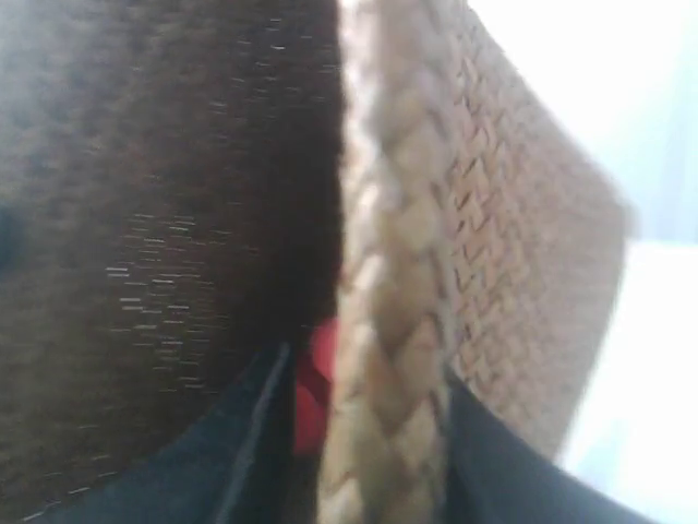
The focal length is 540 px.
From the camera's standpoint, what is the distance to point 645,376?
0.453 m

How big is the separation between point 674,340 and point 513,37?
57.0cm

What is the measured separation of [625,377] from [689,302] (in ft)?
0.403

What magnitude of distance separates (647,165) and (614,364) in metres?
0.455

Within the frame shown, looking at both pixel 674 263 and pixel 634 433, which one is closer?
pixel 634 433

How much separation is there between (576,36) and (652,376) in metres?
0.566

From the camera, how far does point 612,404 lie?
0.438 meters

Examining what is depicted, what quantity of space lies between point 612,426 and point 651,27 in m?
0.600

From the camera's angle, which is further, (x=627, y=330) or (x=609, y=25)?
(x=609, y=25)

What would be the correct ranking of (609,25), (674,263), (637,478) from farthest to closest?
(609,25) > (674,263) > (637,478)

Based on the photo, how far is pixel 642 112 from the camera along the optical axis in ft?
2.650

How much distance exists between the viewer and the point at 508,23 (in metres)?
0.865

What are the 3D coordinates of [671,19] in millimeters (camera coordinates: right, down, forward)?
(444, -304, 744)

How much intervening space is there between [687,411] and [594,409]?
0.065 meters

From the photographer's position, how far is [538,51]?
86.0 cm

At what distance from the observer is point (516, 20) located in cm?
85.7

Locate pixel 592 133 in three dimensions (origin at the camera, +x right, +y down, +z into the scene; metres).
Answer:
(0.386, -0.169, 0.854)

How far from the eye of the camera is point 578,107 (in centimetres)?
85.7

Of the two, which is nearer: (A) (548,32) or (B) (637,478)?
(B) (637,478)

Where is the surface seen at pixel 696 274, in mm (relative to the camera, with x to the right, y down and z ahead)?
(355, 34, 553)

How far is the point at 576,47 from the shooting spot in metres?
0.825

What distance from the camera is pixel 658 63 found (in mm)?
774

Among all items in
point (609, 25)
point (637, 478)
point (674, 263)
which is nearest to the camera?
point (637, 478)
